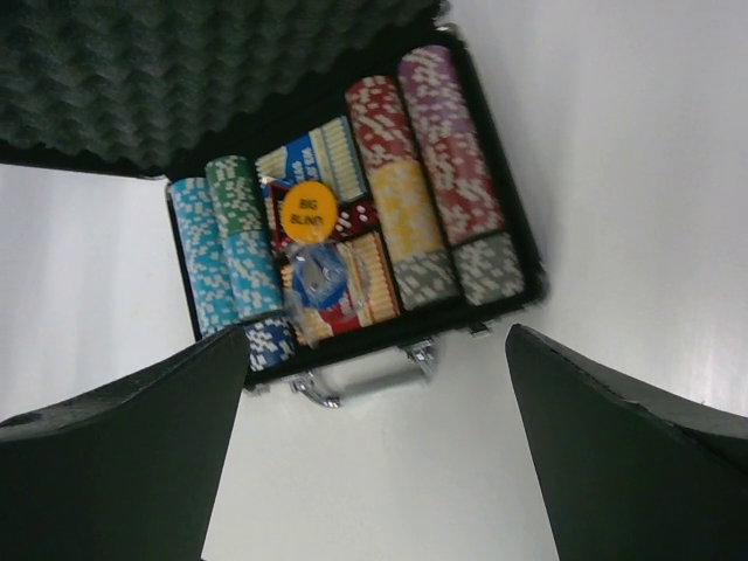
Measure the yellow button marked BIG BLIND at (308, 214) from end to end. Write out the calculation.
True size ≈ 4.8 cm
Edge pixels: (308, 181), (308, 243)
Size in the image = 243 - 181 = 62 px
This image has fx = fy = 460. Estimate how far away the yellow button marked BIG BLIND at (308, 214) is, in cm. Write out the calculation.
Distance = focal length · true size / size in the image = 460 · 4.8 / 62 = 35.6 cm
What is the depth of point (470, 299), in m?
0.297
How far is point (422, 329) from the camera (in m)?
0.316
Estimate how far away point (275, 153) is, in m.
0.381
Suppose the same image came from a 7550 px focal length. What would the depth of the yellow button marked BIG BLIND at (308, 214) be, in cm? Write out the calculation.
Distance = focal length · true size / size in the image = 7550 · 4.8 / 62 = 584.5 cm
